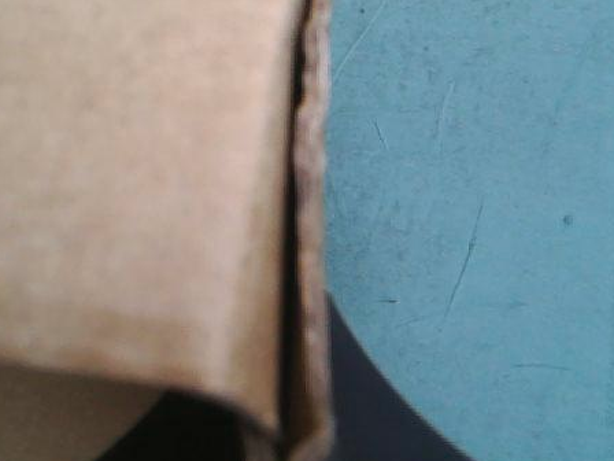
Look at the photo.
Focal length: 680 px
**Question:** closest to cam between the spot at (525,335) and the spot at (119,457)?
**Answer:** The spot at (119,457).

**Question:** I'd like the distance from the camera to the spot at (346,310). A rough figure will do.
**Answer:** 25 centimeters.

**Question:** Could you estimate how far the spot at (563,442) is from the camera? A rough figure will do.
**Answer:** 24 centimeters.

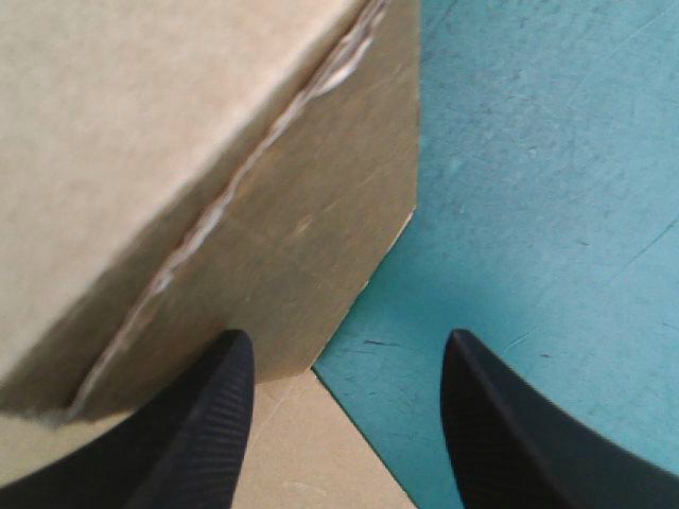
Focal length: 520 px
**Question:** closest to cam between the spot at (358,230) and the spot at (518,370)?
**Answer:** The spot at (358,230).

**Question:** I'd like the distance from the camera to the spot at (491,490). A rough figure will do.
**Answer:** 9 centimeters.

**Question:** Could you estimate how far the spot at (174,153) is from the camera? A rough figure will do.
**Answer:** 8 centimeters.

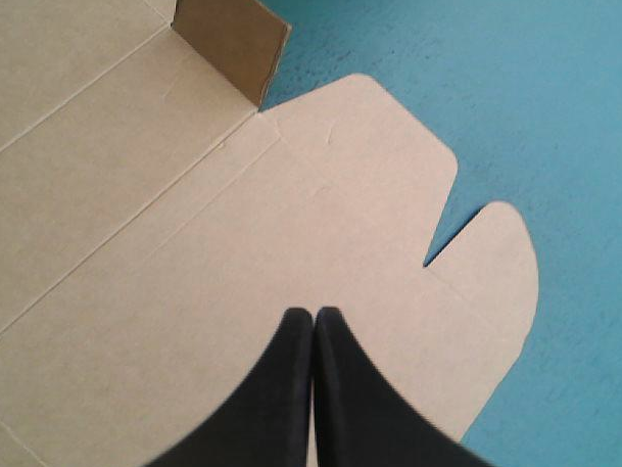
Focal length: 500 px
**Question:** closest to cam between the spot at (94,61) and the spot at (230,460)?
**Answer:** The spot at (230,460).

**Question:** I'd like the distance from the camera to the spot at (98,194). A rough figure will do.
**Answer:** 36 centimeters.

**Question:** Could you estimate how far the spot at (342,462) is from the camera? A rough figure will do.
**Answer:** 6 centimeters.

